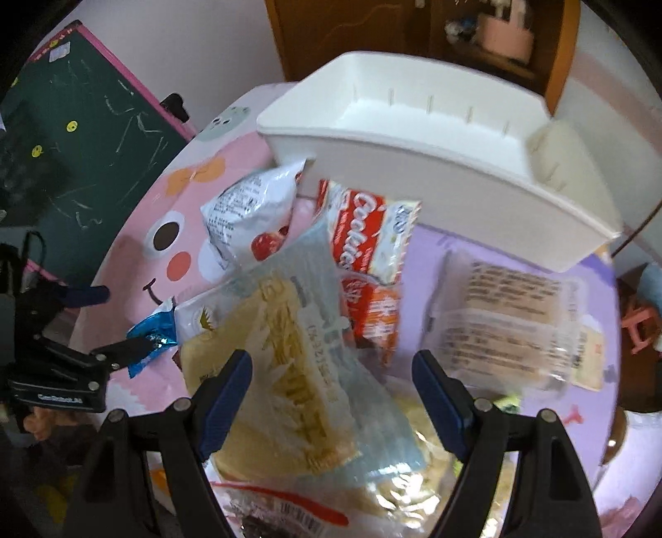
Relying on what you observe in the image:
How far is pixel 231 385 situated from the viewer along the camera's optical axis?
0.281 ft

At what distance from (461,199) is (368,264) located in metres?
0.08

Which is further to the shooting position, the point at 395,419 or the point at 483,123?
the point at 483,123

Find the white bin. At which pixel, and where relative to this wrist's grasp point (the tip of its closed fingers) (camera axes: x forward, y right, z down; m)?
[414,136], offset (0.137, 0.102, -0.222)

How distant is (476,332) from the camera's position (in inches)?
5.03

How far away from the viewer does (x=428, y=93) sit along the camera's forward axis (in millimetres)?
261

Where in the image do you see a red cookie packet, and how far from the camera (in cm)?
(364, 248), 18.4 cm

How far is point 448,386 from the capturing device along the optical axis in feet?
0.27

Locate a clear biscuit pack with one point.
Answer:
[508,323]

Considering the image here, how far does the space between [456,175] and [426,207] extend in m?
0.04

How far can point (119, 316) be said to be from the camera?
21.1cm

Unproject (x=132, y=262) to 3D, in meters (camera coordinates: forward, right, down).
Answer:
(0.241, -0.246, -0.028)

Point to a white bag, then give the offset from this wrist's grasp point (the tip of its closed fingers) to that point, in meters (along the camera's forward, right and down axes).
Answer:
(248,207), offset (0.035, -0.059, -0.091)

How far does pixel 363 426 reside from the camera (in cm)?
10.3

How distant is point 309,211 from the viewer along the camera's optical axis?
0.23m

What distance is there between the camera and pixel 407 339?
0.560 ft

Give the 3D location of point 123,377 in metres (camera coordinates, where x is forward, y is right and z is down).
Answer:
(0.181, -0.214, 0.095)

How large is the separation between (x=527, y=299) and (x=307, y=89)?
27.1cm

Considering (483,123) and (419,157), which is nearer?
(419,157)

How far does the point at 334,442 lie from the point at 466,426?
0.06 metres

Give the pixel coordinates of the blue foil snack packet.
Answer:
(153,335)

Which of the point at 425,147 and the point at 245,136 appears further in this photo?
the point at 245,136
